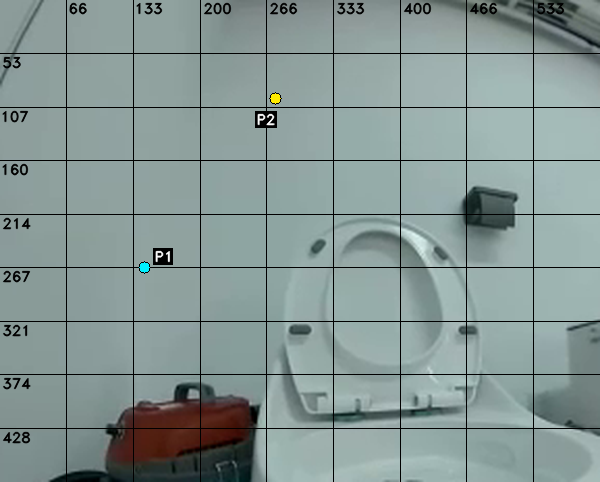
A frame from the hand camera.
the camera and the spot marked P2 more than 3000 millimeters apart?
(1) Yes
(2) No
2
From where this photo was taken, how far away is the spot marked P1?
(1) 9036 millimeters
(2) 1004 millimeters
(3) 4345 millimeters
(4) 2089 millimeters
2
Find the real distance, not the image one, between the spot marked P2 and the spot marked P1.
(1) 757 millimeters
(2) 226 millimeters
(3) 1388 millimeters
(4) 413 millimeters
1
